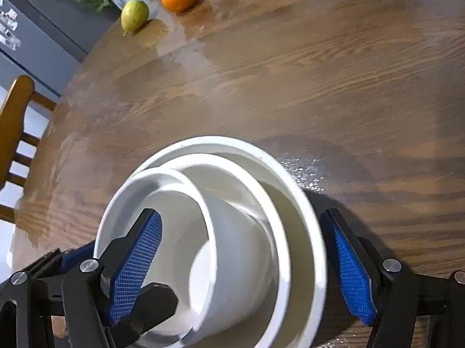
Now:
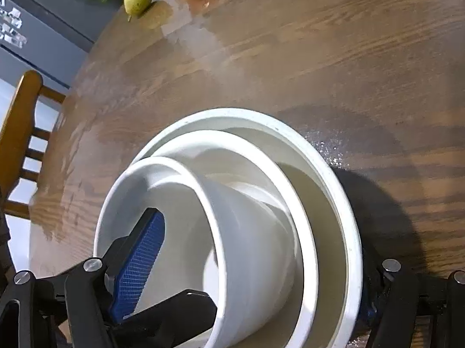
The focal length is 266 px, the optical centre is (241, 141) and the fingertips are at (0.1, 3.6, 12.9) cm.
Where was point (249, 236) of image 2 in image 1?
[236, 242]
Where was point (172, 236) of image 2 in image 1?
[168, 235]
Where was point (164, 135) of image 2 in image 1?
[163, 153]
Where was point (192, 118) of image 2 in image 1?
[188, 142]
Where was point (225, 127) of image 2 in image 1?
[216, 153]
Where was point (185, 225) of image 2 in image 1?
[178, 228]
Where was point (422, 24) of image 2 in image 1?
[399, 63]
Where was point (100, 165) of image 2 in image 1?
[90, 176]
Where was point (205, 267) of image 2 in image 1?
[192, 267]
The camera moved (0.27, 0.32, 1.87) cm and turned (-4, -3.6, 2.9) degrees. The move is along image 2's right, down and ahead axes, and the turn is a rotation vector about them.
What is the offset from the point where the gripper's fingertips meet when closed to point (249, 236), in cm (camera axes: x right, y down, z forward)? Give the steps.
Match in image 1: (236, 242)
Lens distortion: too large to triangulate
Depth: about 8.6 cm
Right of the camera = (x - centre x) * depth / focal length = (249 - 241) * 8.6 / 266 = 0.3 cm
Down from the camera = (y - centre y) * depth / focal length = (236 - 141) * 8.6 / 266 = 3.1 cm
Offset = (right, down, depth) - fingertips = (0.3, 3.1, 8.6) - (0.1, 3.6, 12.9) = (0.2, -0.5, -4.3) cm
Between the fingers? maybe
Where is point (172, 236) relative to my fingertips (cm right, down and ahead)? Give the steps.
Match in image 1: (168, 235)
Lens distortion: too large to triangulate
Depth: about 14.3 cm
Right of the camera: about -4.0 cm
Down from the camera: about 5.4 cm
Offset = (right, down, depth) - fingertips = (-4.0, 5.4, 14.3) - (0.1, 3.6, 12.9) = (-4.1, 1.8, 1.4) cm
Between the fingers? no
